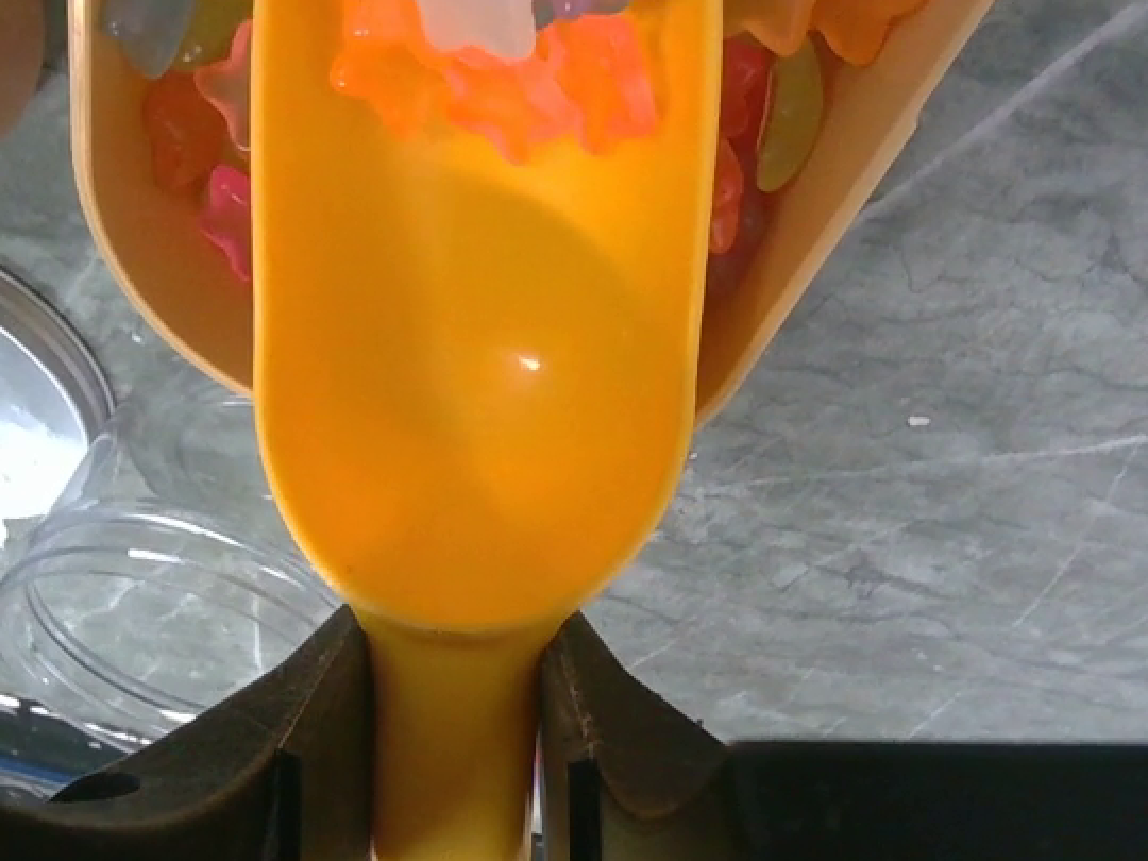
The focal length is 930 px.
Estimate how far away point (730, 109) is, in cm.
13.4
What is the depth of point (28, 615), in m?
0.308
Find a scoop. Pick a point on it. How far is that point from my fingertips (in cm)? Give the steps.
Where the fingertips would meet: at (465, 611), depth ≈ 14.9 cm
Scoop: at (481, 285), depth ≈ 12.1 cm
Ahead = object depth - fingertip depth = 12.1 - 14.9 = -2.8 cm
Right of the fingertips ≈ 0.3 cm
Down from the fingertips ≈ -4.6 cm
Distance = √(ahead² + right² + down²) = √((-2.8)² + 0.3² + (-4.6)²) = 5.4 cm
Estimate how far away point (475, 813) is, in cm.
12.8
